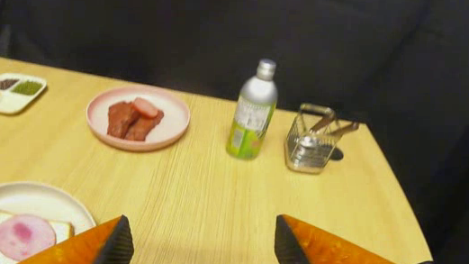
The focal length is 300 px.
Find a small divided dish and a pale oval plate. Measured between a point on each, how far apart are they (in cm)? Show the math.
Small divided dish: at (9, 92), depth ~ 55.7 cm
Pale oval plate: at (169, 128), depth ~ 55.6 cm
Offset in the image plane ~ 38.2 cm
Depth offset = 55.7 - 55.6 = 0.1 cm
Total distance = sqrt(offset in the image plane**2 + depth offset**2) = sqrt(38.2**2 + 0.1**2) = 38.2 cm
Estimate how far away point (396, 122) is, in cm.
68.7
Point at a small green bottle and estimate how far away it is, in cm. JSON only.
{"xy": [257, 92], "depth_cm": 44.3}
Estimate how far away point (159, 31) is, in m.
0.736
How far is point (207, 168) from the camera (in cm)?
47.1
